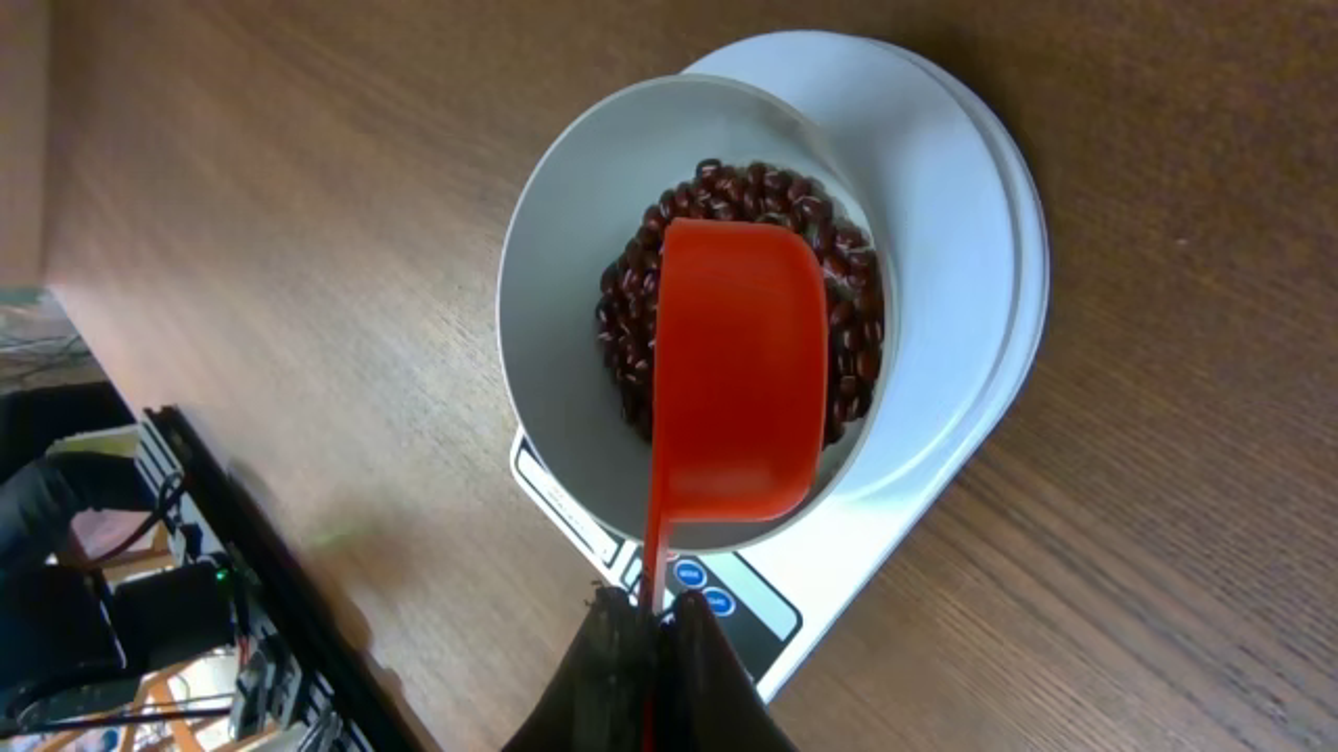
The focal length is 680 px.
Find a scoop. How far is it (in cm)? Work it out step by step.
Location: (741, 331)
Edge pixels: (655, 414), (822, 424)
Apparent span = √((822 − 655)² + (424 − 414)²) = 167 px
Actual span ≈ 2.5 cm
Depth = focal length × actual span / apparent span = 680 × 2.5 / 167 = 10.2 cm
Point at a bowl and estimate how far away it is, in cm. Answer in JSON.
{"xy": [676, 122], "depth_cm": 18.5}
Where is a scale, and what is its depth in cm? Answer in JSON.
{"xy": [931, 155], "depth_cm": 17.5}
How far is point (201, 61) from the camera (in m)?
0.492
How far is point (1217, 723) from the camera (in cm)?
18.3
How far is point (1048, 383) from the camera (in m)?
0.199
